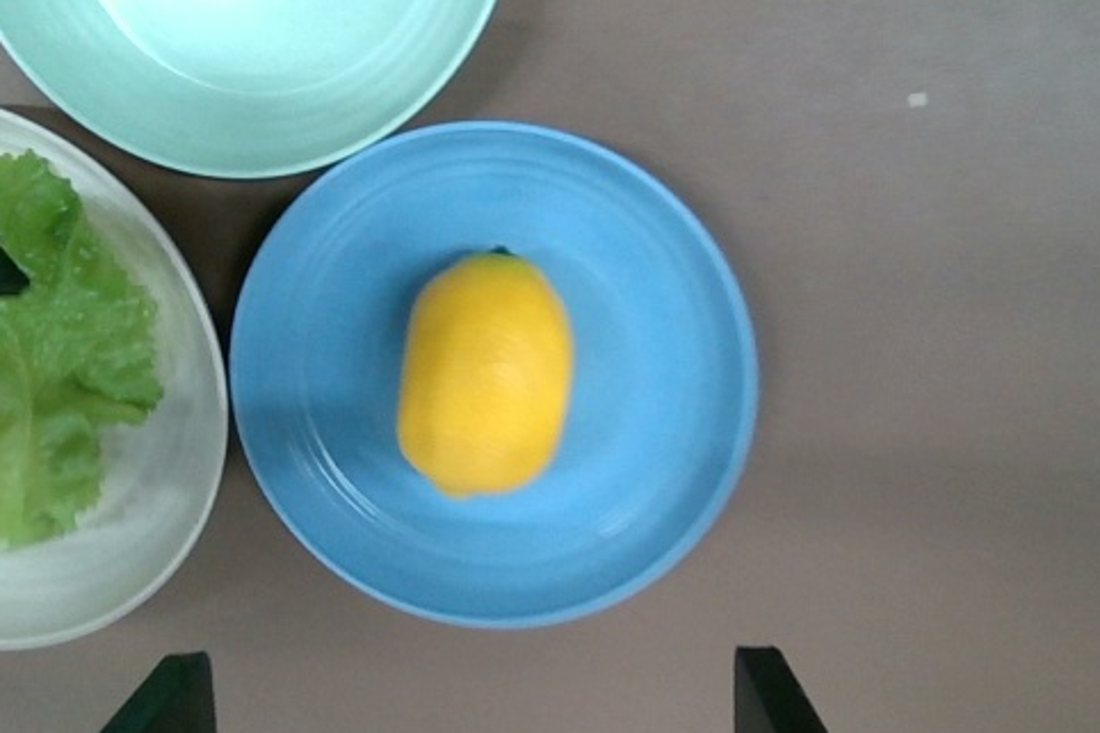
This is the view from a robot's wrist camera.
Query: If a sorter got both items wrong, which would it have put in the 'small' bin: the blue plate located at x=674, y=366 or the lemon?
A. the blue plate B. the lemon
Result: A. the blue plate
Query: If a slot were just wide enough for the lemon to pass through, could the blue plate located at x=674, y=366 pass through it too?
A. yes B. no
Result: B. no
